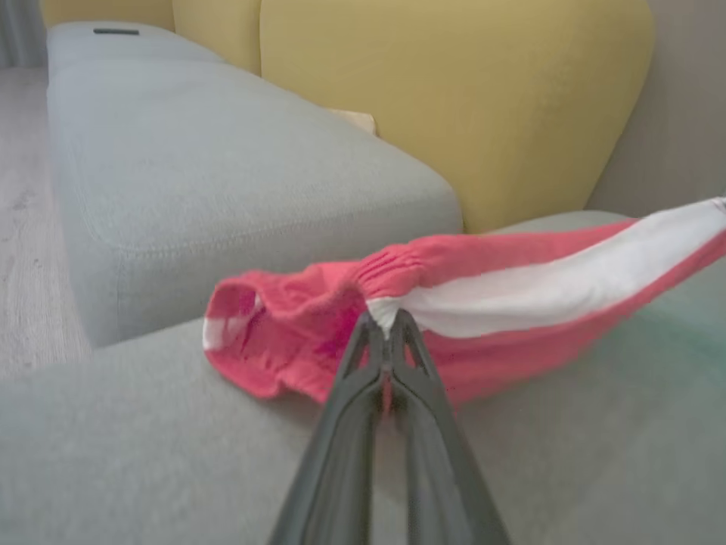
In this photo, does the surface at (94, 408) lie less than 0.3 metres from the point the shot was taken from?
yep
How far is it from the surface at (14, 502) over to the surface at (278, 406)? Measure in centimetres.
Straight line: 12 centimetres.
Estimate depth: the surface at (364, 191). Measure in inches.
Somewhere near 21 inches.
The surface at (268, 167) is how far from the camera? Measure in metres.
Around 0.53 metres.
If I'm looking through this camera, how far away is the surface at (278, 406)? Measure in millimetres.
Approximately 200 millimetres.
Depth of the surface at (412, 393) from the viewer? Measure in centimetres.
Roughly 7 centimetres.
